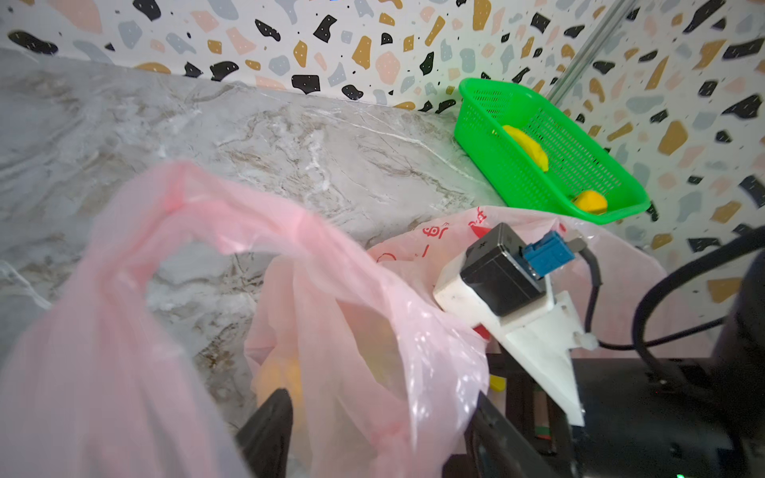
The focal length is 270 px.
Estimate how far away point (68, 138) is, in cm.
32.1
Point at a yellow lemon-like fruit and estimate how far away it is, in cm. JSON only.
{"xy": [591, 201], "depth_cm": 50.9}
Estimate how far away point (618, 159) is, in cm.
63.3
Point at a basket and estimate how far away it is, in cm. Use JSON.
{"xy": [498, 103], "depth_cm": 62.3}
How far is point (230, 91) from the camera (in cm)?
45.4
